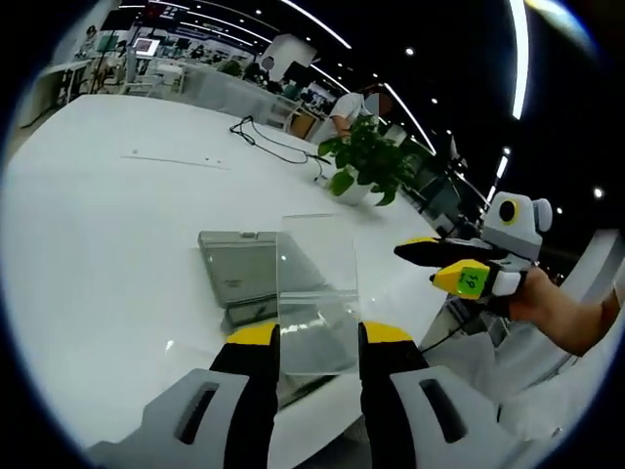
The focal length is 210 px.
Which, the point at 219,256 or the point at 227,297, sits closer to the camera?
the point at 227,297

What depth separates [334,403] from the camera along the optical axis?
192 millimetres

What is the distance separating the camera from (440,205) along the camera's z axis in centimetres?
445.1

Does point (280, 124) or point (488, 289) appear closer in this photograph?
point (488, 289)

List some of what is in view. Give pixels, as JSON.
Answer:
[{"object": "clear divider", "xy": [317, 279]}]

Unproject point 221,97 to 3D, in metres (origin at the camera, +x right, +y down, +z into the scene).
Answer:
(-0.500, -0.710, 0.817)

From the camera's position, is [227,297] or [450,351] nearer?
[227,297]

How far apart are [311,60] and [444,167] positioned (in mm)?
4693

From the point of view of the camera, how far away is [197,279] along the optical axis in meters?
0.227

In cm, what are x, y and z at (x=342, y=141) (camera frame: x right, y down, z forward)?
(8.8, -32.1, 66.4)

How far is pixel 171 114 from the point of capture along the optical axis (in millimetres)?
525

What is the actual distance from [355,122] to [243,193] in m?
0.488

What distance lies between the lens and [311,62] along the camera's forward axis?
13.278ft

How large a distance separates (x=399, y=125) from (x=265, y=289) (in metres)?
5.893

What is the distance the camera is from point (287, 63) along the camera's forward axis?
12.765ft

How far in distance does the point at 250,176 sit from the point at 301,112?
14.437 feet

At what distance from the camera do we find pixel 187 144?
44.3cm

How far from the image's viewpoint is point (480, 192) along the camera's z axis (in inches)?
155.88
